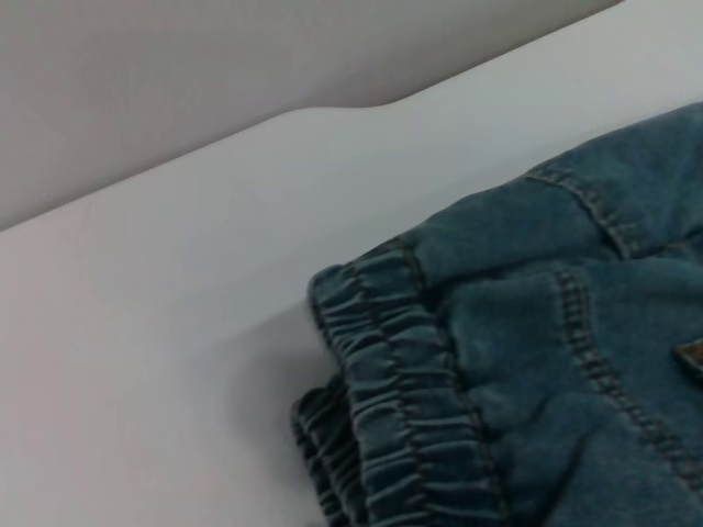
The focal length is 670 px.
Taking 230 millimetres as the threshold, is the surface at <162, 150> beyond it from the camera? yes
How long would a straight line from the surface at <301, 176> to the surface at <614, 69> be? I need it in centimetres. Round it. roughly 18 centimetres
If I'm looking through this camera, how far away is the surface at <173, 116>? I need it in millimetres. roughly 335 millimetres
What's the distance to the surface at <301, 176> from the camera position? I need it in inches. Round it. roughly 13 inches
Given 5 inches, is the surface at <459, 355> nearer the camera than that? no
